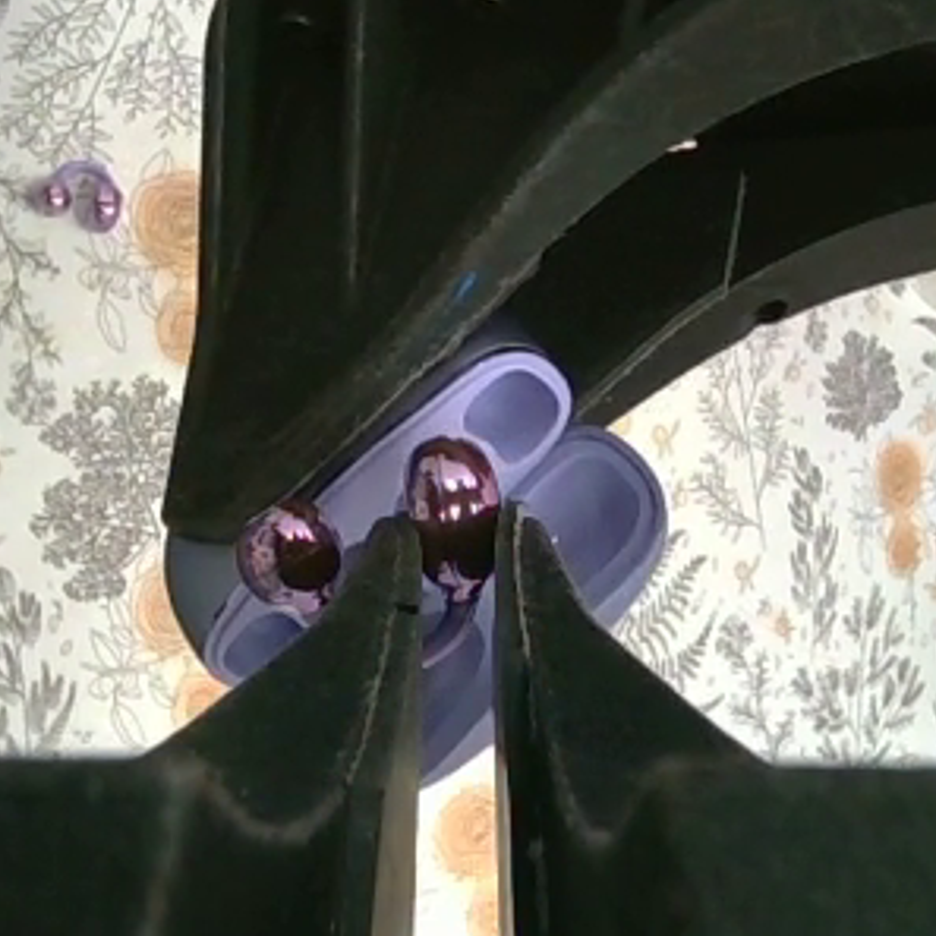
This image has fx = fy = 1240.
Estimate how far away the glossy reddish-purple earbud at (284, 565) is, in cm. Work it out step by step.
Actual size: about 1.2 cm
Edge pixels: (255, 595), (326, 524)
Size in pixels = sqrt((326 - 255)^2 + (595 - 524)^2) = 100 px
Depth = focal length * actual size / size in pixels = 1240 * 1.2 / 100 = 14.9 cm
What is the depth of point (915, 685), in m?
0.698
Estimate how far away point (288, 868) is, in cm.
4.5
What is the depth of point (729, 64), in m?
0.145
